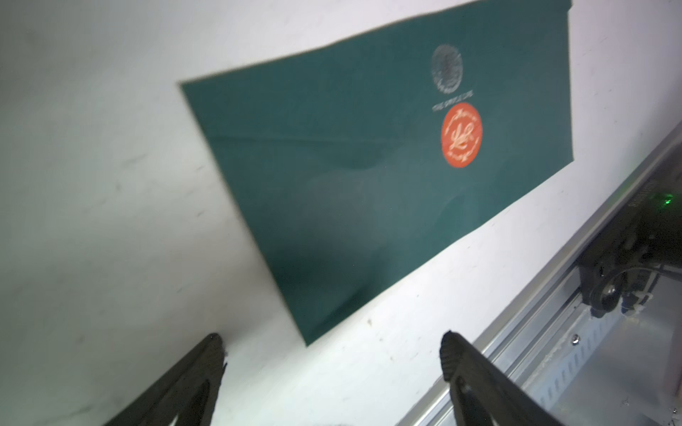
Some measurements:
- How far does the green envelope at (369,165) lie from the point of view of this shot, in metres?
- I'd estimate 0.108 metres.
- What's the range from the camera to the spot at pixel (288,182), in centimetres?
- It's about 9.5 centimetres away.
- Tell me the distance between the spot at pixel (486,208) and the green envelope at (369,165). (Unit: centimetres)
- The distance is about 8.7 centimetres.
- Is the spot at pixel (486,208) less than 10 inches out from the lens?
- yes
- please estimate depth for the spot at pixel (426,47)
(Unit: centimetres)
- 11.0 centimetres from the camera.
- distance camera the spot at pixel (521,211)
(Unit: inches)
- Roughly 6.4 inches.
